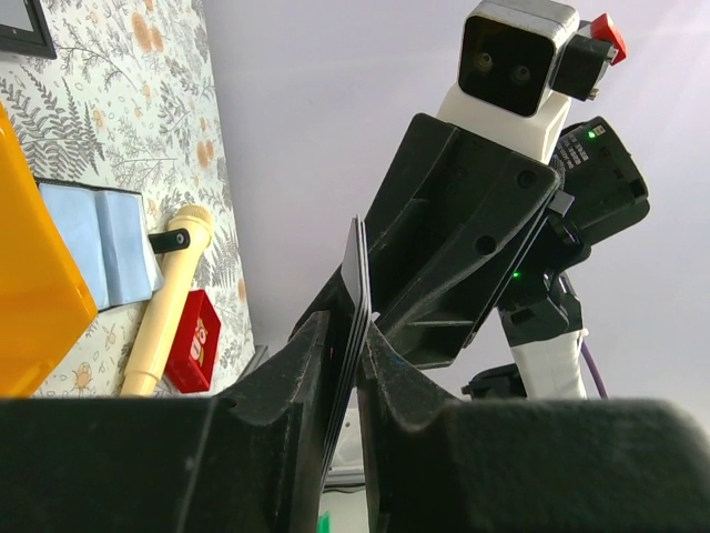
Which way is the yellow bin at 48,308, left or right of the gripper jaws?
Left
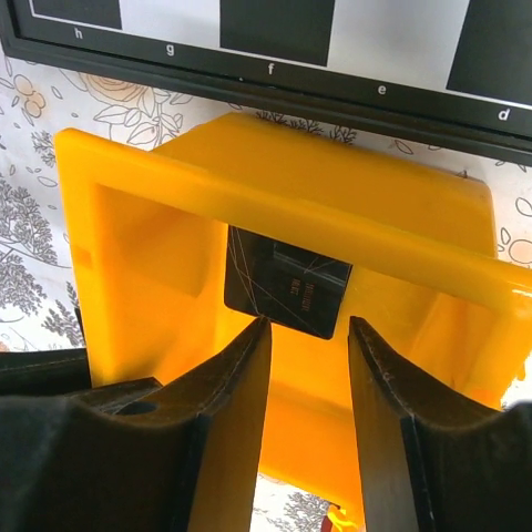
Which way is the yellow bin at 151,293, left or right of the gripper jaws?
Left
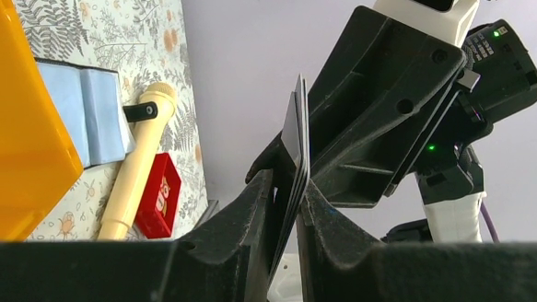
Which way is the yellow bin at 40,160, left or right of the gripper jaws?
Left
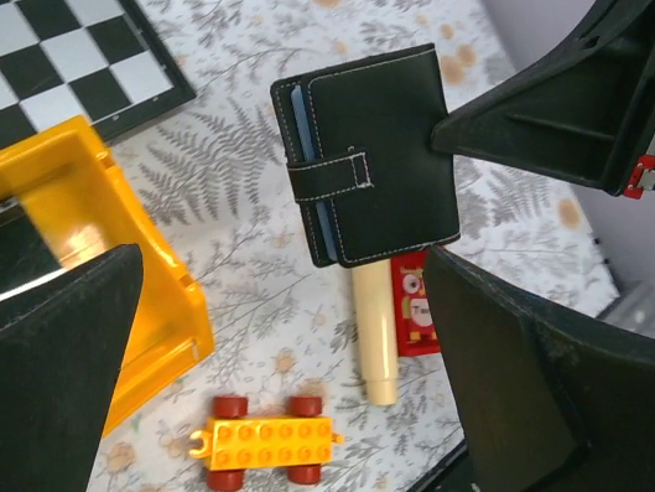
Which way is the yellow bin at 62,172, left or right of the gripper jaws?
Left
